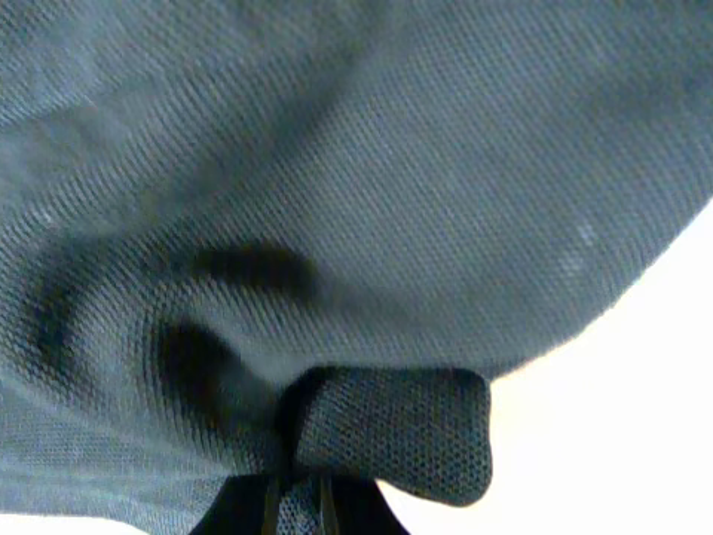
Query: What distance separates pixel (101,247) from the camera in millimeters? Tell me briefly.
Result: The camera sees pixel (101,247) at a depth of 84 mm.
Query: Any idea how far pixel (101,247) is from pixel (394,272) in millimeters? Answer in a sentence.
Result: The segment joining pixel (101,247) and pixel (394,272) has a length of 53 mm.
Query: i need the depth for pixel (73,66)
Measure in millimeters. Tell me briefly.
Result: The camera sees pixel (73,66) at a depth of 75 mm.
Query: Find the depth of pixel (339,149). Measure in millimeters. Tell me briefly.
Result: The scene depth at pixel (339,149) is 81 mm.
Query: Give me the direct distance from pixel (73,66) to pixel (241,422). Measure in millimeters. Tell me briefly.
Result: The distance of pixel (73,66) from pixel (241,422) is about 69 mm.
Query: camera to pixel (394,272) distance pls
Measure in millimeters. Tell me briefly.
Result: Measured from the camera, pixel (394,272) is 85 mm away.
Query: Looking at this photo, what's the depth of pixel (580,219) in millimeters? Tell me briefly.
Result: The distance from the camera to pixel (580,219) is 80 mm.
